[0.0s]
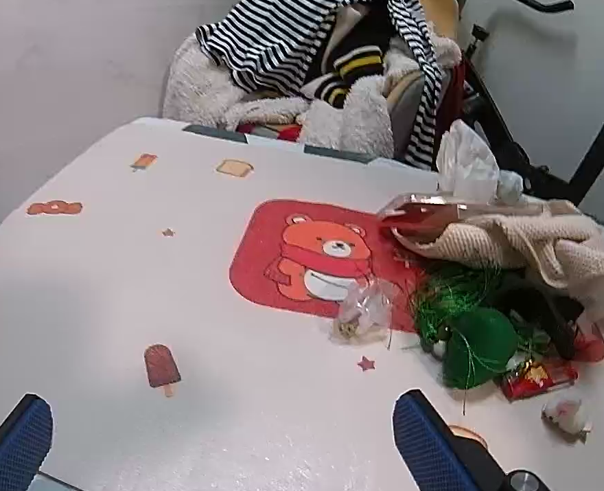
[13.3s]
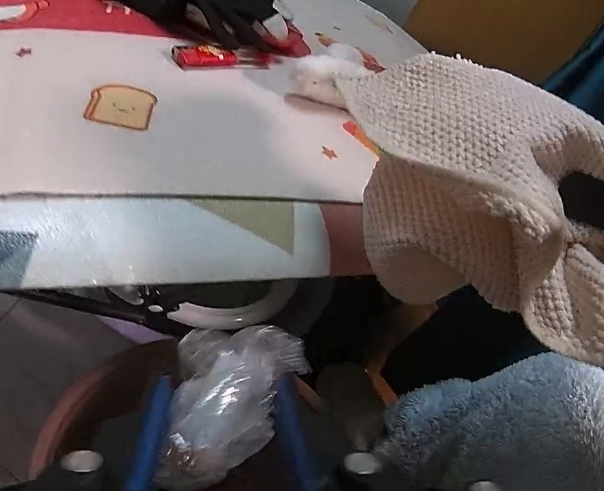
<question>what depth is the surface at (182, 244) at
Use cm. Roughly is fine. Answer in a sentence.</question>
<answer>The surface at (182, 244) sits 19 cm from the camera.</answer>
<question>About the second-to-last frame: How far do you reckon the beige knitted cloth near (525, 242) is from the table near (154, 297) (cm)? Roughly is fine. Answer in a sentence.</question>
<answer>The straight-line distance between the beige knitted cloth near (525, 242) and the table near (154, 297) is 30 cm.</answer>
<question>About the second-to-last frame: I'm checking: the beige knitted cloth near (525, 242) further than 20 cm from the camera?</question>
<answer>Yes.</answer>
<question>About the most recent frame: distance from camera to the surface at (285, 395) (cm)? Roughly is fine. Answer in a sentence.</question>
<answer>As far as I can tell, the surface at (285, 395) is 11 cm from the camera.</answer>
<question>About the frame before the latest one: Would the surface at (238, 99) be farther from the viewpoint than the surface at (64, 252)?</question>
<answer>Yes.</answer>
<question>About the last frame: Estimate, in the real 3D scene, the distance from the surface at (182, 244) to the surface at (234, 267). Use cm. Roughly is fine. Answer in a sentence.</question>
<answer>The surface at (182, 244) and the surface at (234, 267) sit about 3 cm from each other.</answer>
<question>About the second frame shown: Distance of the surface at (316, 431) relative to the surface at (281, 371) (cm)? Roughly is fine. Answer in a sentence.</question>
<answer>The distance from the surface at (281, 371) to the surface at (316, 431) is 3 cm.</answer>
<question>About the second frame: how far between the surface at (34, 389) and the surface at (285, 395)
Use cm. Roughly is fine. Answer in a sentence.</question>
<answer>The surface at (34, 389) and the surface at (285, 395) are 59 cm apart.</answer>
